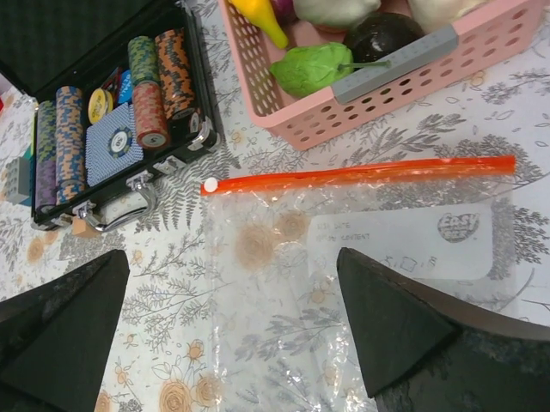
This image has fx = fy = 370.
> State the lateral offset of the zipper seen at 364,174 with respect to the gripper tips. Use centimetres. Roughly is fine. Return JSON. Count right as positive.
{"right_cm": 11}
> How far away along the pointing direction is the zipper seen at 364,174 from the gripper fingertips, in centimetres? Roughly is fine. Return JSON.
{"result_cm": 14}
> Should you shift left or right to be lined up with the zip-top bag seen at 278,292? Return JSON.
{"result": "right"}
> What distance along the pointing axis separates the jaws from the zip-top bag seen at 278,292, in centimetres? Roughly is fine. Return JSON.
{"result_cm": 8}
